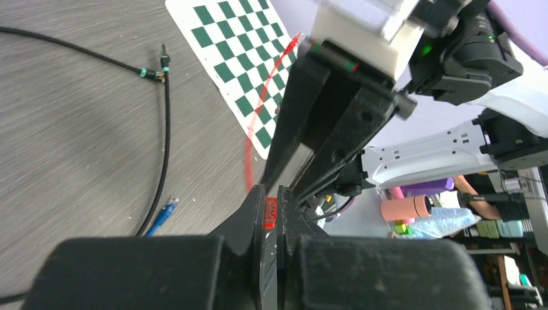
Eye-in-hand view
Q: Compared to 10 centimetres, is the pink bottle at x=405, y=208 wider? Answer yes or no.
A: No.
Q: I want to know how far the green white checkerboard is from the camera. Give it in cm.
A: 58.8 centimetres.
